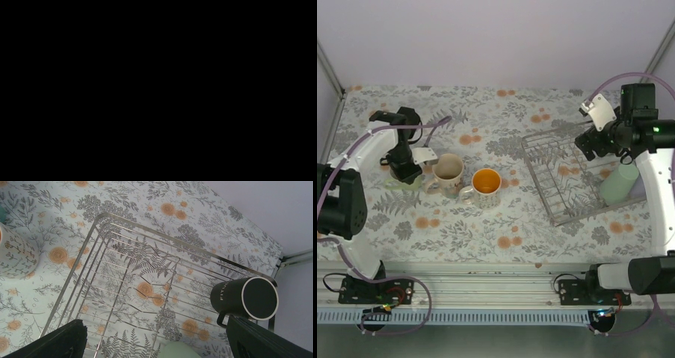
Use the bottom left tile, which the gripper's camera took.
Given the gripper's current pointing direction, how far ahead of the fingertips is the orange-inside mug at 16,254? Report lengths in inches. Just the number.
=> 7
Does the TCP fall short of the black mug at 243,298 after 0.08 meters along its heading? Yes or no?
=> yes
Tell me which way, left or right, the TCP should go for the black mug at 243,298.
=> right
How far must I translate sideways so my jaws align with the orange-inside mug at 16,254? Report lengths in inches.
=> 10 left
